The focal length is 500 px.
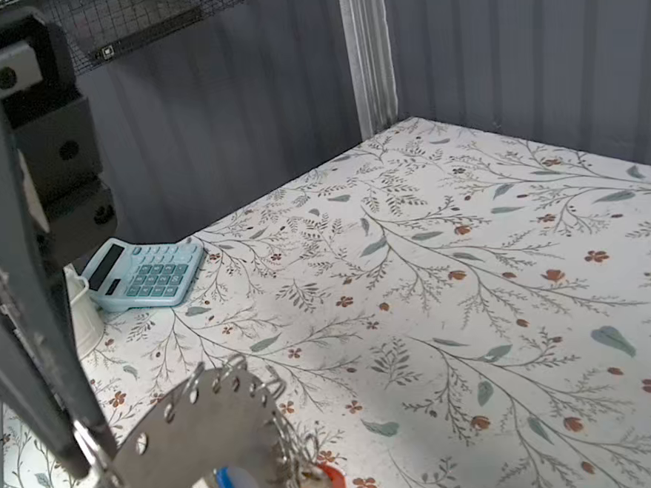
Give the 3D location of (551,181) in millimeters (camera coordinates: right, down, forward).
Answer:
(229, -60, 632)

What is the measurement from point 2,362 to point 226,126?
730mm

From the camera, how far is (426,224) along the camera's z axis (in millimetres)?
615

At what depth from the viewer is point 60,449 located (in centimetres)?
7.9

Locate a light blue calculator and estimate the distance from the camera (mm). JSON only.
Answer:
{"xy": [146, 275], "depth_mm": 612}

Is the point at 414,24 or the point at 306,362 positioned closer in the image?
the point at 306,362

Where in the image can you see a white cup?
(79,315)

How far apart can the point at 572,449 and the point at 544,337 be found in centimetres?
9.9

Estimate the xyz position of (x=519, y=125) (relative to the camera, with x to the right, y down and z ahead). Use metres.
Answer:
(0.234, -0.141, 0.750)

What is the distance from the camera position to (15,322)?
8.4cm

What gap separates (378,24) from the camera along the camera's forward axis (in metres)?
0.852

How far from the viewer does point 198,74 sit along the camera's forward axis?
2.377ft

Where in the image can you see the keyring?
(192, 432)

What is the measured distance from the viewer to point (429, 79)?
32.87 inches

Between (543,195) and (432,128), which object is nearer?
(543,195)

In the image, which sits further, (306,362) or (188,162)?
(188,162)

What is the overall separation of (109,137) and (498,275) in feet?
1.671

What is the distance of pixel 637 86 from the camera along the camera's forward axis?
62.1cm

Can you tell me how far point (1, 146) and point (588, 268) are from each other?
500mm

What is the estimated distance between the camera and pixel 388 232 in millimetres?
615
